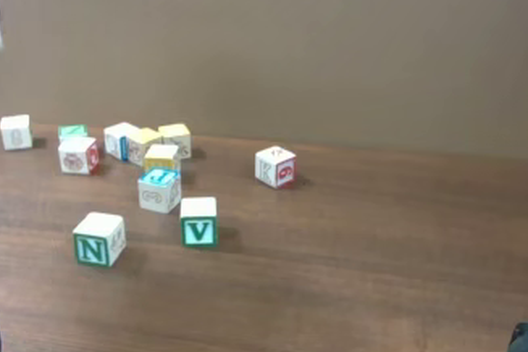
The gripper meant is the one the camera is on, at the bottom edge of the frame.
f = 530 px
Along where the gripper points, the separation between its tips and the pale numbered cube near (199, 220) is 299 millimeters.
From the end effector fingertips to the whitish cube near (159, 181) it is 398 millimeters.
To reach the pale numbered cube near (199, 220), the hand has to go left.
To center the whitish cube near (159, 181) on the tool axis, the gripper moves 89 millimeters left and 151 millimeters down.
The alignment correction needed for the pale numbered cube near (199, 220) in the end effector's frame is 46 millimeters left and 157 millimeters down.
